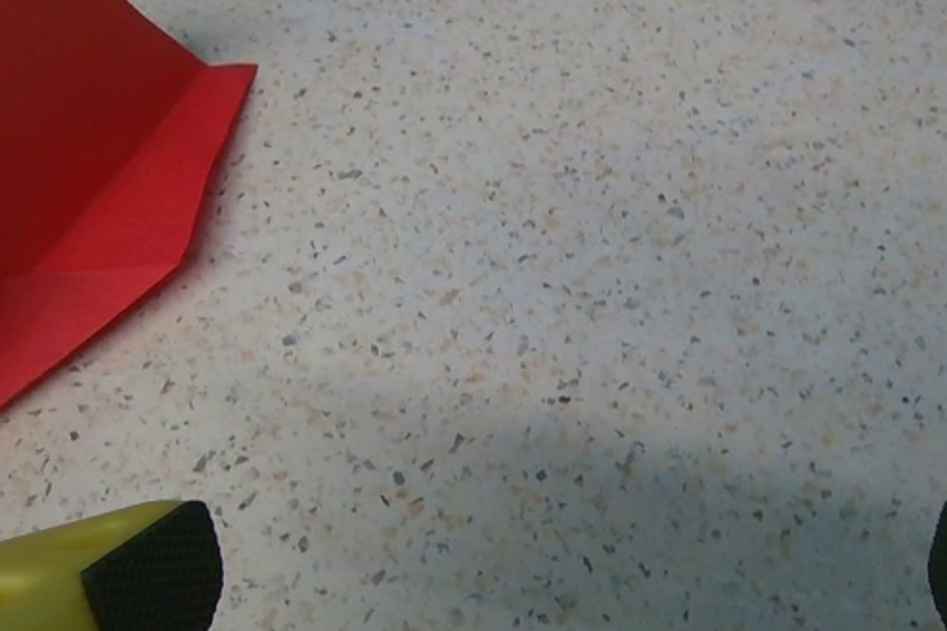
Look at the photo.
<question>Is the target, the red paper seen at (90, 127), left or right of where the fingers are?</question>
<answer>left</answer>
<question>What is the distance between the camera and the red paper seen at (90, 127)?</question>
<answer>0.228 metres</answer>
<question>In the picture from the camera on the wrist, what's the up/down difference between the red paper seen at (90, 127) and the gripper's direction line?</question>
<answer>0.009 metres up</answer>
